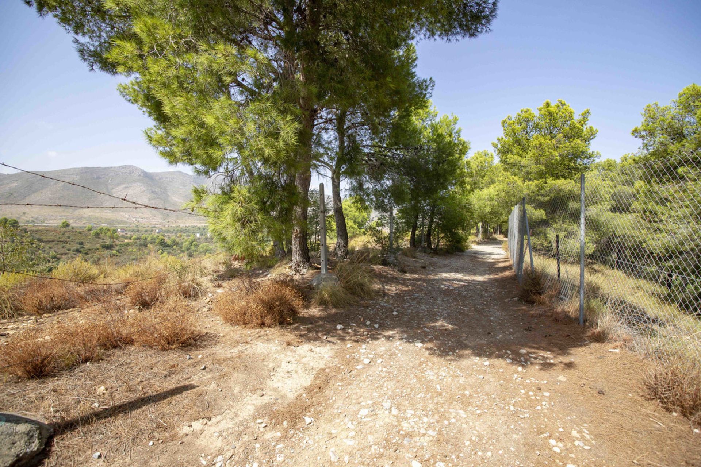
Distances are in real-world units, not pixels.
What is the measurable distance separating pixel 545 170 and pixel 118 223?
26929 mm

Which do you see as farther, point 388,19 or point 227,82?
point 388,19

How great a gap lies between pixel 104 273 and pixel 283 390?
20.8ft

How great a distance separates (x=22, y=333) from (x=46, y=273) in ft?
10.6

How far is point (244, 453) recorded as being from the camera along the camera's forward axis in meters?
2.36

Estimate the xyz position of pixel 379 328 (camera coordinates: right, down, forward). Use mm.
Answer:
(508, 1649, 5012)

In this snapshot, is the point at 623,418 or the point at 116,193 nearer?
the point at 623,418

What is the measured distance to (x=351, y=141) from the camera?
753 centimetres

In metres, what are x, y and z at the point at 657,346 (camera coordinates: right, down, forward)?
(3.37, 1.24, 3.19)

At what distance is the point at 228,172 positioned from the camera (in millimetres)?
4047

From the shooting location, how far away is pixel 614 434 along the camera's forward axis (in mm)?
2383

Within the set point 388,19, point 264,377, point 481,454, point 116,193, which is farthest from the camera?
point 116,193

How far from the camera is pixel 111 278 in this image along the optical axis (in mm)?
6477

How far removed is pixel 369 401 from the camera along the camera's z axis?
9.96 ft

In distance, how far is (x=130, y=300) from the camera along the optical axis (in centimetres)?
537

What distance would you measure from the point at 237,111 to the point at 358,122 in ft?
15.8

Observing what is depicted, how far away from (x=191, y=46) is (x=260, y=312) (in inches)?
172

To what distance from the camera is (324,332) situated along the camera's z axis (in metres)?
4.75

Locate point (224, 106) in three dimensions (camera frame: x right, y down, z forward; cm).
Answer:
(-162, -163, 372)

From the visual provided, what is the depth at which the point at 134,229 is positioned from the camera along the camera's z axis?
16.2 meters

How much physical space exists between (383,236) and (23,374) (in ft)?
32.8

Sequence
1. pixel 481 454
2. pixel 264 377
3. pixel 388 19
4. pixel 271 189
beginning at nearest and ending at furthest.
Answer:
pixel 481 454, pixel 264 377, pixel 271 189, pixel 388 19

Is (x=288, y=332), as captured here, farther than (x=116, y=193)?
No
